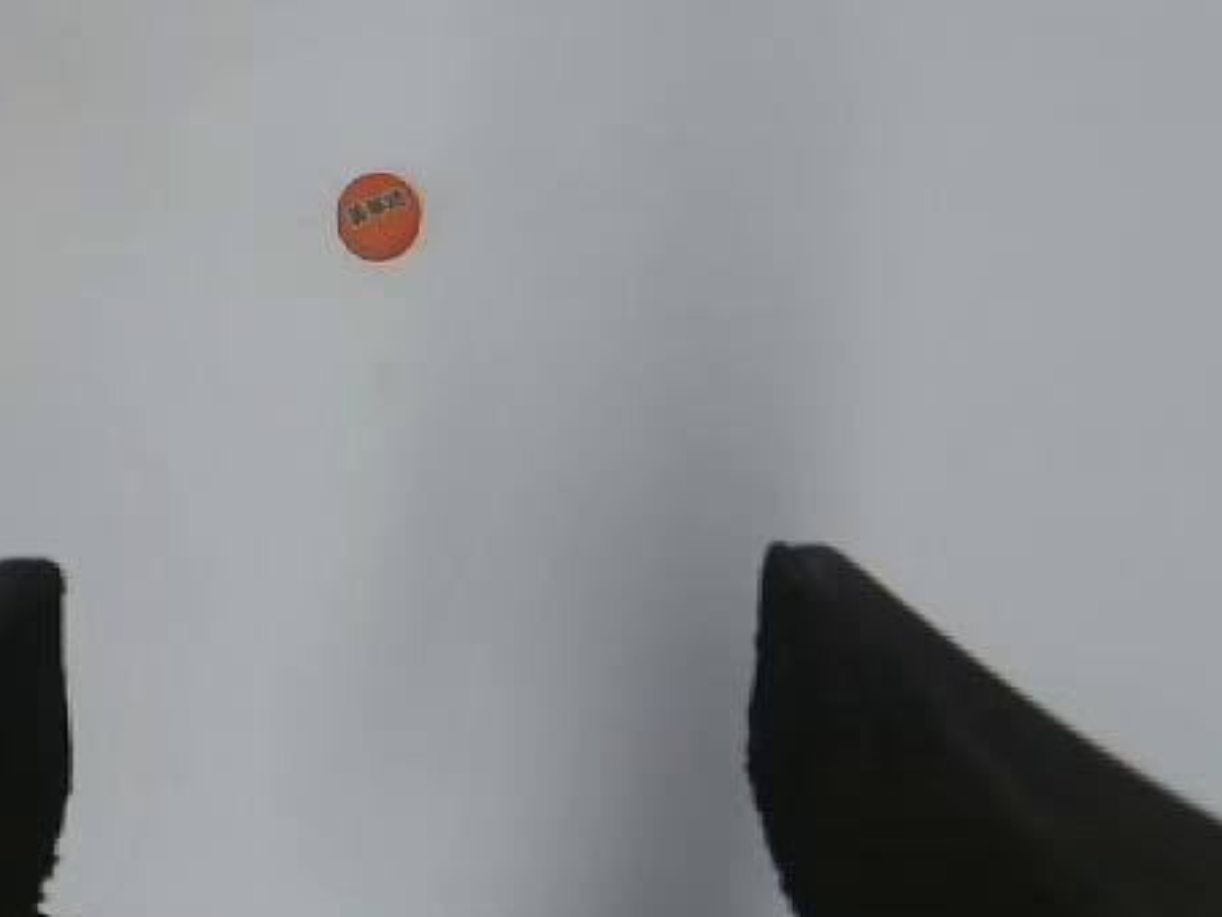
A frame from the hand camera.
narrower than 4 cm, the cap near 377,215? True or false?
True
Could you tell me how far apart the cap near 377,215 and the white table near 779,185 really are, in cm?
~14.5 cm
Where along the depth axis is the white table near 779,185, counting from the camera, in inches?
~18.7 in
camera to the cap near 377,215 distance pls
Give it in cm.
~45.8 cm
